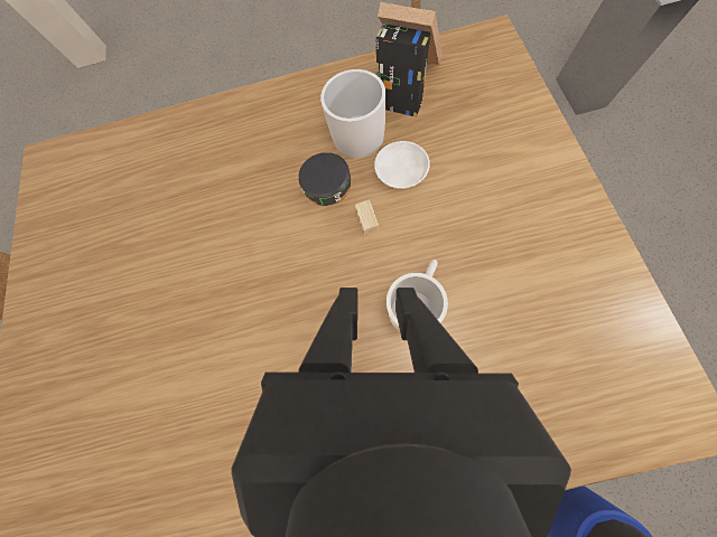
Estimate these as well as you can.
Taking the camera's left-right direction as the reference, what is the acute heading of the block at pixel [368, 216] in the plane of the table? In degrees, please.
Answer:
73 degrees
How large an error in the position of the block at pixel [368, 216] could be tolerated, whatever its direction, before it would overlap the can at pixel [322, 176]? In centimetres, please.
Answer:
3.2 centimetres
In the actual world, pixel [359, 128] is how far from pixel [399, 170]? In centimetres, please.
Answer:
10.0 centimetres
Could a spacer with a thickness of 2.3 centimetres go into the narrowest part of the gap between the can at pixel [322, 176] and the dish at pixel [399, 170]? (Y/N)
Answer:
Y
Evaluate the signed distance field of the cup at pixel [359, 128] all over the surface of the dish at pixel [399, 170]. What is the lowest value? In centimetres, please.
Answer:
1.2 centimetres
